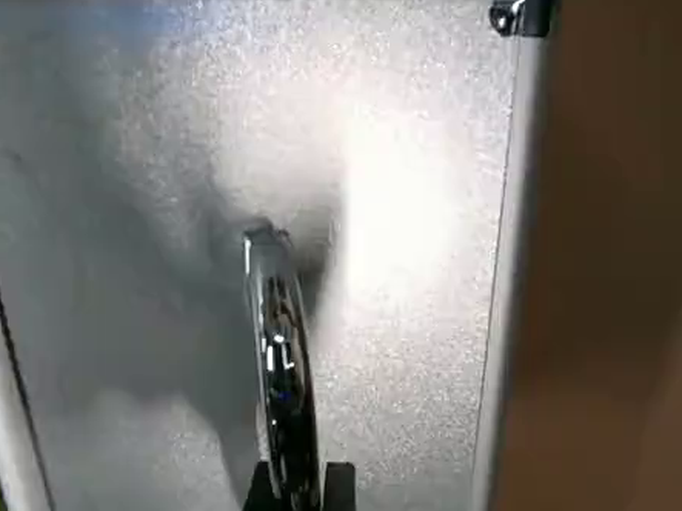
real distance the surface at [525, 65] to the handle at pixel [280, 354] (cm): 8.7
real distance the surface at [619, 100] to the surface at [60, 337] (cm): 26.4
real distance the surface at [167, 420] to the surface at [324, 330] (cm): 4.9
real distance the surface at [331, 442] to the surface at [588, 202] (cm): 20.6
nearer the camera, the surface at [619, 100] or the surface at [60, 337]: surface at [60, 337]
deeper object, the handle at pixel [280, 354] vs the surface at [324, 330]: surface at [324, 330]
